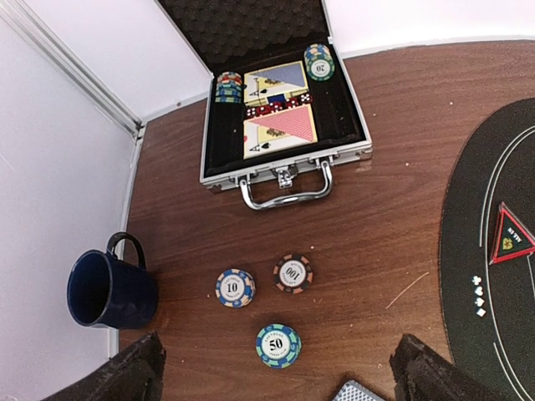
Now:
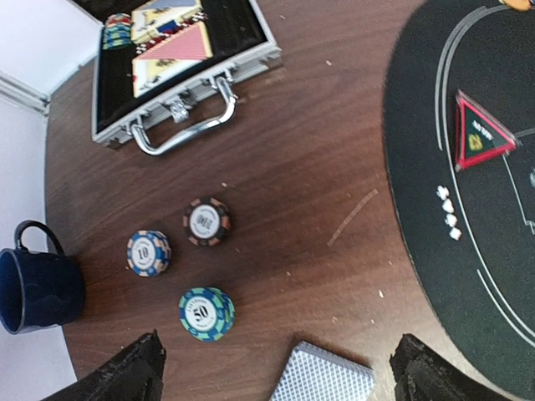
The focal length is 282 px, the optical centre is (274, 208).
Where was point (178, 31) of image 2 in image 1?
[287, 107]
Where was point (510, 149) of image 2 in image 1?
[533, 251]
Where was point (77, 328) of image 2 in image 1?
[137, 336]
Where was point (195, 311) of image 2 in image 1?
[271, 342]
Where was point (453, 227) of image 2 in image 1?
[480, 307]
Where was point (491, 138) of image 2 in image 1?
[520, 241]
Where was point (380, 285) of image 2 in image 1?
hidden
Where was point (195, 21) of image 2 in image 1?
[302, 101]
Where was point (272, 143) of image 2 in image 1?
[355, 222]
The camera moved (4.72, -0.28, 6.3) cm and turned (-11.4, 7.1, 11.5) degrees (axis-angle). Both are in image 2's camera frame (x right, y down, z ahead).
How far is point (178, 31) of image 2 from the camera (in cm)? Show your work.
In image 1: (287, 107)
Lens distortion: too large to triangulate
Depth by eye: about 26.0 cm
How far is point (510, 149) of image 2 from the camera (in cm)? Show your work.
In image 1: (533, 251)
Lens distortion: too large to triangulate
Depth by eye: about 17.4 cm
